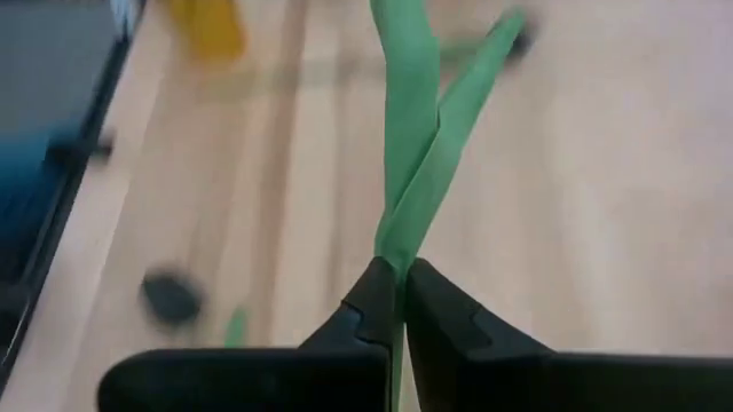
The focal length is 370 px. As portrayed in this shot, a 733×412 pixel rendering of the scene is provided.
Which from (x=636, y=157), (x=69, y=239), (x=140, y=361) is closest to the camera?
(x=140, y=361)

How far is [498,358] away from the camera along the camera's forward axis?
50 millimetres

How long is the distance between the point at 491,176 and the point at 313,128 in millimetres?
167

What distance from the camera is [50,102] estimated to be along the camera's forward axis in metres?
0.362

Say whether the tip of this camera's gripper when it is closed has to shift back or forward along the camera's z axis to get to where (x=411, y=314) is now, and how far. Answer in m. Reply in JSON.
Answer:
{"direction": "back", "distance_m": 0.020}

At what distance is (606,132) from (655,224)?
0.093 meters

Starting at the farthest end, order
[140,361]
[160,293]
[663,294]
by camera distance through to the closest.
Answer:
[663,294] → [160,293] → [140,361]

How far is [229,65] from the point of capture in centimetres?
37.7

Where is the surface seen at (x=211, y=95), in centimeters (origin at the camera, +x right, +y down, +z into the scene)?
(-15.4, -11.0, 36.2)

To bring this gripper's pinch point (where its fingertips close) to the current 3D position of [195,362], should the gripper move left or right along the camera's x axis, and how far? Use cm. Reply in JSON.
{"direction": "left", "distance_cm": 2.7}

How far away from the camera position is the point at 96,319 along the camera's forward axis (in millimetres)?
276

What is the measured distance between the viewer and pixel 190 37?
0.346 metres

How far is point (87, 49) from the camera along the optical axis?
39.3 centimetres

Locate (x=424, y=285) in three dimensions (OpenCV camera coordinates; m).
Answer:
(0.013, 0.018, 0.085)

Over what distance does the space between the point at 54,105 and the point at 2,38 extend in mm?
129

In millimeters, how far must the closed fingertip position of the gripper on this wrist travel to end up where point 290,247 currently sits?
202

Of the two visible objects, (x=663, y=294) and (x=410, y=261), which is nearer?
(x=410, y=261)

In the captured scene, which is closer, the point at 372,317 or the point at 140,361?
the point at 140,361

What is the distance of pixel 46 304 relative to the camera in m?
0.281

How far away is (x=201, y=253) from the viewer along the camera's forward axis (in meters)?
0.296

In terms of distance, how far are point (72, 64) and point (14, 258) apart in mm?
219

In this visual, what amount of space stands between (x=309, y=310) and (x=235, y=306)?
0.187 feet

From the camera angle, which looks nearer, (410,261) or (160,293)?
(410,261)

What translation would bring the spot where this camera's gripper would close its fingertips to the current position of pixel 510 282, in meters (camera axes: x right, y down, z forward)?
(0.098, 0.039, 0.175)

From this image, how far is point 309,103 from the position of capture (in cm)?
35.6

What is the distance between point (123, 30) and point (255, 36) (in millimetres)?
148

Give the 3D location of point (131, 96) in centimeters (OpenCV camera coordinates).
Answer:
(-23.5, -11.0, 36.3)
